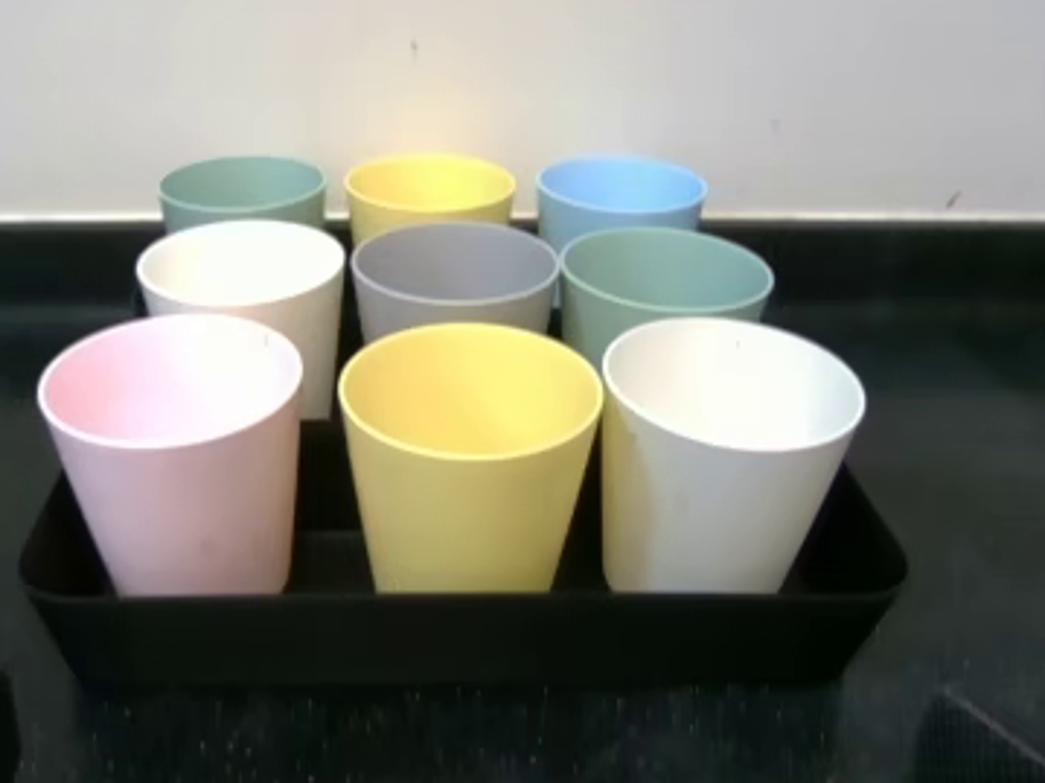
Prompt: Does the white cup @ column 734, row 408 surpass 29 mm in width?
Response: Yes.

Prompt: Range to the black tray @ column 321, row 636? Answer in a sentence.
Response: Judging by eye, the black tray @ column 321, row 636 is 272 mm from the camera.

